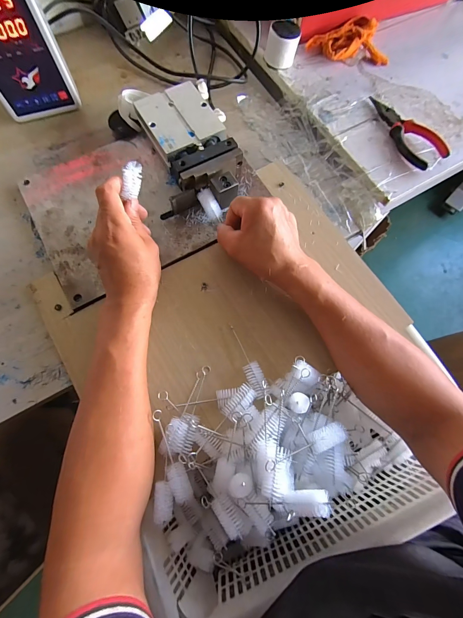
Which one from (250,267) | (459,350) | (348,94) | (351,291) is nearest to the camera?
(250,267)

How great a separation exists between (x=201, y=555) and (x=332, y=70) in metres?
0.789

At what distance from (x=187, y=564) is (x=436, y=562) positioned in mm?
276

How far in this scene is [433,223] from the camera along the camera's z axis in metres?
1.396

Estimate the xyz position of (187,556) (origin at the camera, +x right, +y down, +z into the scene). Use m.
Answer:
(-0.056, 0.316, 0.365)

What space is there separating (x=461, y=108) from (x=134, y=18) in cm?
59.8

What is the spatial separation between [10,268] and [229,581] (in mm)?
479

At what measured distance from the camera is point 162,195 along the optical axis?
1.395ft

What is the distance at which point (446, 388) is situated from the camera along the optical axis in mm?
288

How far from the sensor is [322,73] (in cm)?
51.2

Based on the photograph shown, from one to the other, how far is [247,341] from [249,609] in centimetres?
26.8

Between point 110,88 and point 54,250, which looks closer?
point 54,250

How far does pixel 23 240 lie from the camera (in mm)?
408

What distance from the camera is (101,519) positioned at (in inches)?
9.79

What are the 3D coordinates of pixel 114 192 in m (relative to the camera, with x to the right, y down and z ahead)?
(-0.125, -0.125, 0.307)

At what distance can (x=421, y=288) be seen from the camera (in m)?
1.254

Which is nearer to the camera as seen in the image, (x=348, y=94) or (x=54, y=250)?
(x=54, y=250)

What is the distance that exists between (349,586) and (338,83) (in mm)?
691

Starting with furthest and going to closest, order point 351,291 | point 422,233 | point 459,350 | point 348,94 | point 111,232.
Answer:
point 422,233, point 459,350, point 348,94, point 351,291, point 111,232

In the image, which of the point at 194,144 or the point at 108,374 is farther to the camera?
the point at 194,144

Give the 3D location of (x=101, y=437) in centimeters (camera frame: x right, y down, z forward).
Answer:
(-12.5, 12.3, 27.5)

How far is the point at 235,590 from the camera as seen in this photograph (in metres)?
0.310

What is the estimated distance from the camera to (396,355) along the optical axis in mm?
303
